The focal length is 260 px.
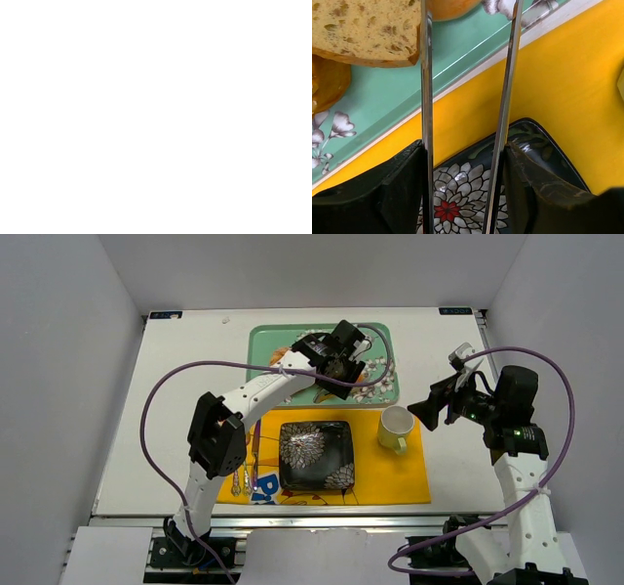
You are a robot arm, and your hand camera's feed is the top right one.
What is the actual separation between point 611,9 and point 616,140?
0.413ft

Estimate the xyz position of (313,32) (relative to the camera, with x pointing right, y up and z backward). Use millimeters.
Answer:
(-93, 51, -158)

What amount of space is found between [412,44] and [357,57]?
36mm

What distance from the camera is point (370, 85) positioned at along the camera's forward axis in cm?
25.9

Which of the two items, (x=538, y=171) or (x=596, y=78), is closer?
(x=538, y=171)

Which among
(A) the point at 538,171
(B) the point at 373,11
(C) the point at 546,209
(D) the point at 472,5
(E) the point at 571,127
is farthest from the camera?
(E) the point at 571,127

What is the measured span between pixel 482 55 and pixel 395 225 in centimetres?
18.3

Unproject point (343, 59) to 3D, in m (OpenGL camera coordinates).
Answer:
(-0.082, 0.038, -0.175)

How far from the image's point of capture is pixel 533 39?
0.234 m

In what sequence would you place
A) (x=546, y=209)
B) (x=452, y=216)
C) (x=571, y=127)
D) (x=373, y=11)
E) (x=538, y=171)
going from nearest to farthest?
1. (x=546, y=209)
2. (x=538, y=171)
3. (x=373, y=11)
4. (x=571, y=127)
5. (x=452, y=216)

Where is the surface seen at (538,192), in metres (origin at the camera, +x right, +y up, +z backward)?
(0.020, -0.022, -0.075)

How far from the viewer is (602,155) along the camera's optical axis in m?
0.267

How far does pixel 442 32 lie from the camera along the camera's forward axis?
238 mm

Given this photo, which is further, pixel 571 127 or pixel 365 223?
pixel 571 127

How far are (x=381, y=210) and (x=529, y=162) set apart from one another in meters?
0.059

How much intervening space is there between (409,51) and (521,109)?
12.7 centimetres

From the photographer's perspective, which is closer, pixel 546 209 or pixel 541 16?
pixel 546 209

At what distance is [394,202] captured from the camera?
91mm

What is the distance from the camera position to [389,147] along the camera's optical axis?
27.6 centimetres

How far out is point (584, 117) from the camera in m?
0.254

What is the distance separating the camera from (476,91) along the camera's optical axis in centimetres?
25.1

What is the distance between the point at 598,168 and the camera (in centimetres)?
27.3

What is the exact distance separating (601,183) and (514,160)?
216mm
